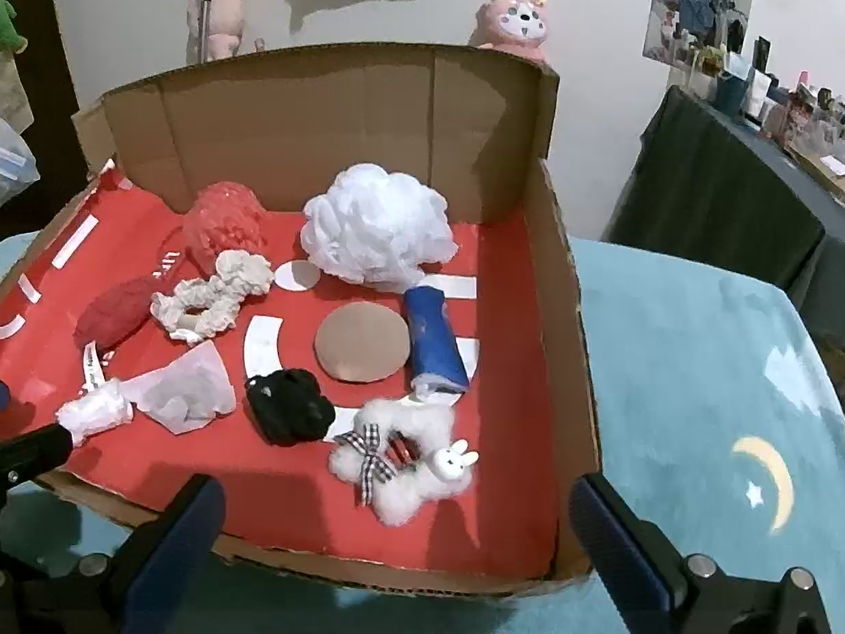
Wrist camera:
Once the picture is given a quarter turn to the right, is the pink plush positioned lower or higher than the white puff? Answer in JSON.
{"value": "lower"}
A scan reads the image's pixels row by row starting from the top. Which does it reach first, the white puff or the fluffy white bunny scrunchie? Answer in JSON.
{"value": "the white puff"}
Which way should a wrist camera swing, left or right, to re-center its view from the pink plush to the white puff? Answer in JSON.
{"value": "left"}
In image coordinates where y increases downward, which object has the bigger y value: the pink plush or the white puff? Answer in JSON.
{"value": "the white puff"}
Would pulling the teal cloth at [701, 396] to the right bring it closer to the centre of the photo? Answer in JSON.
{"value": "no"}
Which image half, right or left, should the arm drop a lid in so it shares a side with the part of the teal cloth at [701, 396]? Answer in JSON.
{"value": "right"}
